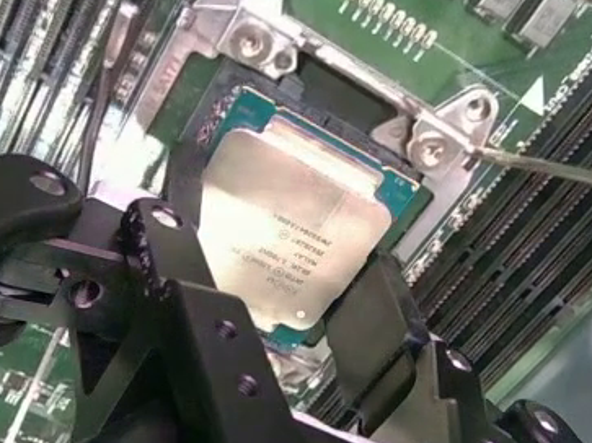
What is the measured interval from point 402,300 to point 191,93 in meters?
0.064

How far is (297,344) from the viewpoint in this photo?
0.527ft

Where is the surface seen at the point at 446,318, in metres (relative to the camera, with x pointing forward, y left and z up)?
(0.173, -0.039, -0.026)

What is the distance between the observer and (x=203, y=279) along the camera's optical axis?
99 mm

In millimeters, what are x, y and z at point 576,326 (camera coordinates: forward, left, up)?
(180, -75, -29)

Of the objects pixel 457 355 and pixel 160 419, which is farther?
pixel 457 355

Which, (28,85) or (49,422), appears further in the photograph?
(49,422)

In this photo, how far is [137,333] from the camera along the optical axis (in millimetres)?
94

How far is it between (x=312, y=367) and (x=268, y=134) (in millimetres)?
71

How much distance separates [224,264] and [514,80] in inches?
3.00

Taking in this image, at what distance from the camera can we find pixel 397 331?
130 millimetres

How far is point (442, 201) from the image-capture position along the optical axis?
0.158 meters

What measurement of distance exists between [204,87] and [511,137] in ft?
0.233

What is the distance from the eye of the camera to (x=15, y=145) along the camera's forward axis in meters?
0.144

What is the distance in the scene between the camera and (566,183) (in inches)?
6.18

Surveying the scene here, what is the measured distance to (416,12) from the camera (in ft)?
0.463

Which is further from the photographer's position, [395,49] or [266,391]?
[395,49]

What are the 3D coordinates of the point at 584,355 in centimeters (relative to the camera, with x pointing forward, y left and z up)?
(17.5, -7.6, -3.6)

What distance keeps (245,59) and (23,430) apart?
128 mm

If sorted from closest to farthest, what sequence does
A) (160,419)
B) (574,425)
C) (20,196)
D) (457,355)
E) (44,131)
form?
1. (160,419)
2. (20,196)
3. (457,355)
4. (44,131)
5. (574,425)

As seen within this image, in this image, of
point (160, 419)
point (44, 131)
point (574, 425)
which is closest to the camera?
point (160, 419)

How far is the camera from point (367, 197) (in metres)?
0.142
